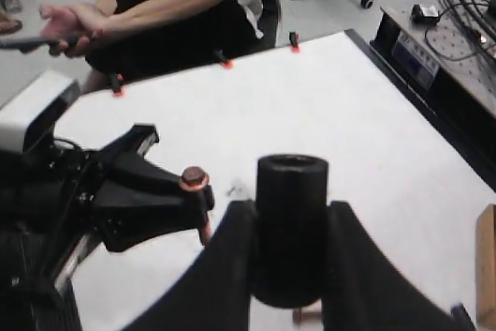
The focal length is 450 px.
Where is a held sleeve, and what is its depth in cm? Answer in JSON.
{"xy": [292, 188], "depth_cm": 10.4}
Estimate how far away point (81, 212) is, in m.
0.313
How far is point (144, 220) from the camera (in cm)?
31.8
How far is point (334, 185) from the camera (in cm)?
69.2
